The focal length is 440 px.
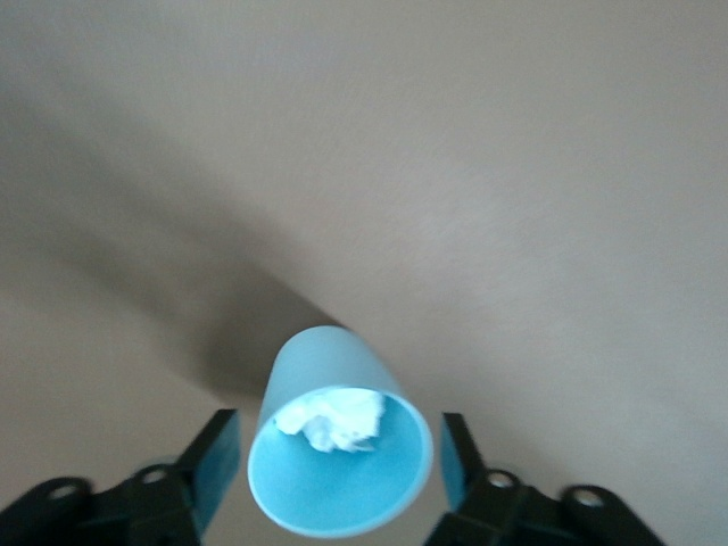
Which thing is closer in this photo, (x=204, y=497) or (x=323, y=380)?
(x=204, y=497)

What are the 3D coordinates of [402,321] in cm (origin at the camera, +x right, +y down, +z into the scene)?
(1.9, 2.4, 24.9)

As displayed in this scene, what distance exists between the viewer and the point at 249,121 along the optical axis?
8.08 inches

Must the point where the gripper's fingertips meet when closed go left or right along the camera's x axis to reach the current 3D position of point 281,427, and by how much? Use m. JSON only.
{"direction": "left", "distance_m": 0.031}

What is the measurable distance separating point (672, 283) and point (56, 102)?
34.8cm

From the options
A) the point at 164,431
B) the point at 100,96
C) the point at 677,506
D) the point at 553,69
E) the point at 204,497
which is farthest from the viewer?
the point at 677,506

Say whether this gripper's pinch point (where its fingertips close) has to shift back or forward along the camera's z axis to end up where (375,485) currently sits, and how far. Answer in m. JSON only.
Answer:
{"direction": "forward", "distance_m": 0.032}

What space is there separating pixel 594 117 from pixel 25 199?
28.3 cm

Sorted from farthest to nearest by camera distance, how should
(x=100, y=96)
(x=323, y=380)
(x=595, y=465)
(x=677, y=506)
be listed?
(x=677, y=506), (x=595, y=465), (x=100, y=96), (x=323, y=380)

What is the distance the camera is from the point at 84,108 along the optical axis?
0.192 meters

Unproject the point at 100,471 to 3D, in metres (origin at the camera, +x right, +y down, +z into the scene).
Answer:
(-0.150, 0.108, 0.245)

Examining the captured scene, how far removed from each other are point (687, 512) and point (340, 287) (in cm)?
33.6

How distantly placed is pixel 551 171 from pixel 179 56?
0.193 meters

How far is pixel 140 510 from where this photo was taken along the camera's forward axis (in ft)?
0.327

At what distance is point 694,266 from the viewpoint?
27.5cm

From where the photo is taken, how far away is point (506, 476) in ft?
0.373

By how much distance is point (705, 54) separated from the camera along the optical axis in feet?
0.771

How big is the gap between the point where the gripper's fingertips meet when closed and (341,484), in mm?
50

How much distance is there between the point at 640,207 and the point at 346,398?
20.2 centimetres

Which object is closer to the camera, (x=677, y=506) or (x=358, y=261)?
(x=358, y=261)

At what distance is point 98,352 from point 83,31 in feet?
0.488

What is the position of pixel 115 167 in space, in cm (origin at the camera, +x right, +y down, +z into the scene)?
(-11.6, -5.1, 20.1)

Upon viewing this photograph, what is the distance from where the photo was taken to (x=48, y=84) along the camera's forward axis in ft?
0.613

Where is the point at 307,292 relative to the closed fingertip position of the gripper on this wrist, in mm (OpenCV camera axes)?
(-22, -54, 71)

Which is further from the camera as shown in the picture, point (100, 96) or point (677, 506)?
point (677, 506)

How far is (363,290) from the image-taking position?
0.240 meters

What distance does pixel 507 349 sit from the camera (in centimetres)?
26.8
